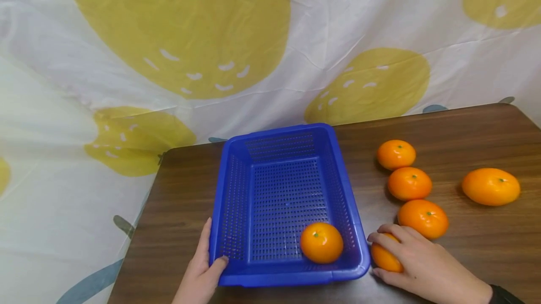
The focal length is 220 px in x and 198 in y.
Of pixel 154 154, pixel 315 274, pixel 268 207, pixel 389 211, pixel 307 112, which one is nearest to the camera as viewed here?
pixel 315 274

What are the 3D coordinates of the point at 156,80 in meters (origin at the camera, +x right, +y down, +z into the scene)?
(-0.236, -0.162, 0.438)

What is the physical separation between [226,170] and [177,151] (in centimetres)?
31.5

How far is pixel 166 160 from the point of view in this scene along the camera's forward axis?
70.1cm

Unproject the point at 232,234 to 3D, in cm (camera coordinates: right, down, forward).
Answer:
(-8.5, 18.3, 43.9)

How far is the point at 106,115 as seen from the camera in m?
0.497

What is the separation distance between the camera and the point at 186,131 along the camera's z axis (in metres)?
0.616

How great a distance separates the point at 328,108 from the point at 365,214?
0.300 meters

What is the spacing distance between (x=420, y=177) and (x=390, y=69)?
0.260 meters

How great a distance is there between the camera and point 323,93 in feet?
1.635

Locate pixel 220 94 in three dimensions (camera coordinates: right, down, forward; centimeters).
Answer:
(-11.9, -14.5, 48.6)

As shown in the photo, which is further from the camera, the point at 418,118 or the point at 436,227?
the point at 418,118

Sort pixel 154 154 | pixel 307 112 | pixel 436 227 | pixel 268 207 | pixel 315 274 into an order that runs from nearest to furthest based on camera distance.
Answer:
pixel 315 274, pixel 436 227, pixel 268 207, pixel 307 112, pixel 154 154

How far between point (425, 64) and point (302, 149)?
33.5 cm

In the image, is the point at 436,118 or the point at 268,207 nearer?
the point at 268,207

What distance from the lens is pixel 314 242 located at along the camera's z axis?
379 millimetres

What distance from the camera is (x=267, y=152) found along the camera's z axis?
0.570 m

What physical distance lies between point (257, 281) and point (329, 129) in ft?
1.166

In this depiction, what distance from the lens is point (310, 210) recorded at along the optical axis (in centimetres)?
49.7

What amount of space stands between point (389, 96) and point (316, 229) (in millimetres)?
402

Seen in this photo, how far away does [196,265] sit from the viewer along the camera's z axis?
351 millimetres

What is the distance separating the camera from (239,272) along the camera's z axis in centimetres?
37.8
